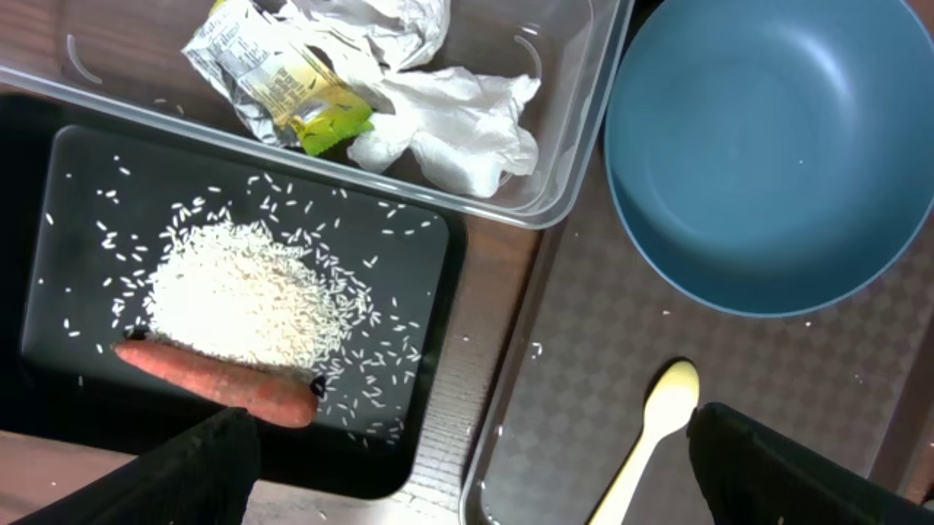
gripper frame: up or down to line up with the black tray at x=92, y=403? down
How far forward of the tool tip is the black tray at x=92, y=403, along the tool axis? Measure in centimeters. 16.2
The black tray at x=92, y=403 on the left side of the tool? yes
